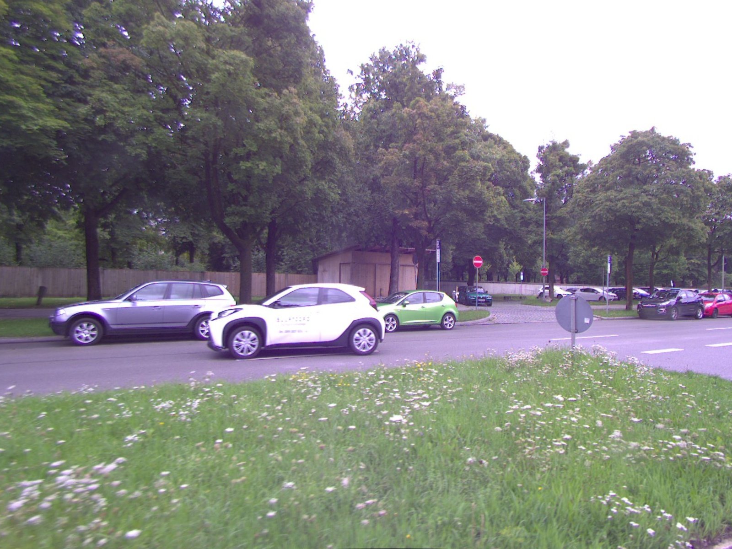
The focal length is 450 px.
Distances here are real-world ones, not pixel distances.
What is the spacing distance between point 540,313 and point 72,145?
21.6 metres

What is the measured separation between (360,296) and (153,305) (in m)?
5.55

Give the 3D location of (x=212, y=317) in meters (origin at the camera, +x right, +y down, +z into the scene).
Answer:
(-4.23, 1.14, 12.82)

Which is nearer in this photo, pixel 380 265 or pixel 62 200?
pixel 62 200

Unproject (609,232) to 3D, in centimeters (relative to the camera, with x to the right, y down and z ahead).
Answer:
(1496, -248, 2679)

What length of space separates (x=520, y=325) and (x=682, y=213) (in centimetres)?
1808

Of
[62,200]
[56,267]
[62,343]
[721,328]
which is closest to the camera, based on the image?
[62,343]

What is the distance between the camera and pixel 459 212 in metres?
18.1

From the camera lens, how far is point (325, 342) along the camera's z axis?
953 cm

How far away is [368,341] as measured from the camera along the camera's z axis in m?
9.65

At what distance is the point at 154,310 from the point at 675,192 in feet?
87.1

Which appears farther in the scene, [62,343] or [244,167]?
[244,167]

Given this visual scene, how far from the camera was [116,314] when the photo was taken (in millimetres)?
11798

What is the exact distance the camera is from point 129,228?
47.8 m

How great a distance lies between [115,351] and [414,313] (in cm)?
931

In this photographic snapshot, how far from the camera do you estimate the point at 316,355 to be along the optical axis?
9328mm

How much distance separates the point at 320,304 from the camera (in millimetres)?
9508

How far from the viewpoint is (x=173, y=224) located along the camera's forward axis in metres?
48.1

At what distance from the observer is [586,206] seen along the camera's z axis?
27.7 meters

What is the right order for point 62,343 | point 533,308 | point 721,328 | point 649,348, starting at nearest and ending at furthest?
point 649,348
point 62,343
point 721,328
point 533,308

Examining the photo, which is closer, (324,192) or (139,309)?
(139,309)

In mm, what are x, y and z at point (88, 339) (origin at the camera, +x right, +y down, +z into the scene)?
(-6784, 1530, 11519)

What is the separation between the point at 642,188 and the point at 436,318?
61.4 ft
